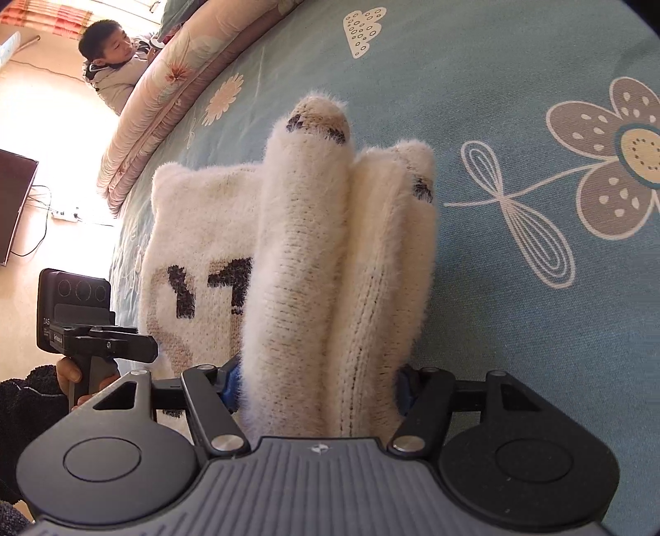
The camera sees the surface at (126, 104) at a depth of 668 mm.
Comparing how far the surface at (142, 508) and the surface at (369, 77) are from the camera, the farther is the surface at (369, 77).
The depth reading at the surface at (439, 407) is 70 mm.
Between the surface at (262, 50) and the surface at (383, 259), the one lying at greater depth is the surface at (262, 50).
